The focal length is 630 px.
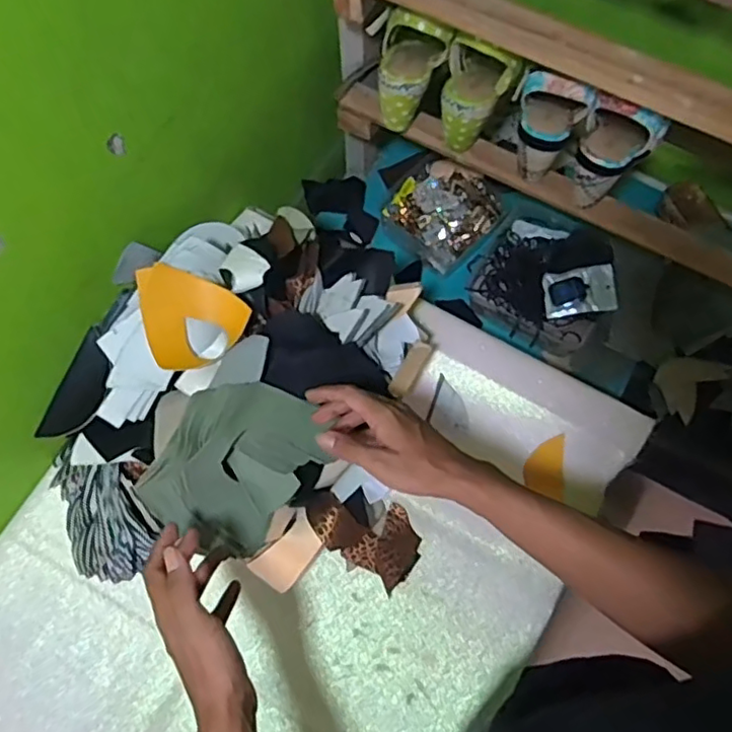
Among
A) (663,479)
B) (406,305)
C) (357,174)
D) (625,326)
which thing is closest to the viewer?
(406,305)

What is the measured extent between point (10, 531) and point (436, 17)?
76.0 cm

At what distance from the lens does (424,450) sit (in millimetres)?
521

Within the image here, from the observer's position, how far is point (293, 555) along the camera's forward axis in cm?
64.7

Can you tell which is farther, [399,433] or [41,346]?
[41,346]

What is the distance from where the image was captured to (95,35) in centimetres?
52.9

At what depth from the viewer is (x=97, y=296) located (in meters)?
0.696

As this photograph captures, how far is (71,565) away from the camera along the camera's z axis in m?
0.750

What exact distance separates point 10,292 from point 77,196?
109 mm

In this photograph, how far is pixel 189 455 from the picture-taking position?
61.3 cm

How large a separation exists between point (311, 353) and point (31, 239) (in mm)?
283

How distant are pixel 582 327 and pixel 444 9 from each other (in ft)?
1.624

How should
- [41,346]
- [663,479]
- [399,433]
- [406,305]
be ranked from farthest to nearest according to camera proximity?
[663,479] > [406,305] > [41,346] > [399,433]

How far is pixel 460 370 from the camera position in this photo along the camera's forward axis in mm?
829

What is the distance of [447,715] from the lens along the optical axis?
0.694 m

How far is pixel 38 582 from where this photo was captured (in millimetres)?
743

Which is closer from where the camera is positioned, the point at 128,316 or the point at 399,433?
the point at 399,433

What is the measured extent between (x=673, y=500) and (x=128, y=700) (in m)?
1.266

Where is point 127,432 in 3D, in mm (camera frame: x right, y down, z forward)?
(-259, 72, 686)

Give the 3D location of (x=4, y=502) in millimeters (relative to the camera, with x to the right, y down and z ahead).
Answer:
(-426, 161, 746)

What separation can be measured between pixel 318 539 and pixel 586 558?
0.266 metres

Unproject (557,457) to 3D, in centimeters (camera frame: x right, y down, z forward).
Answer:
(23.8, 11.4, 78.7)

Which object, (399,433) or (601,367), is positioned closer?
(399,433)
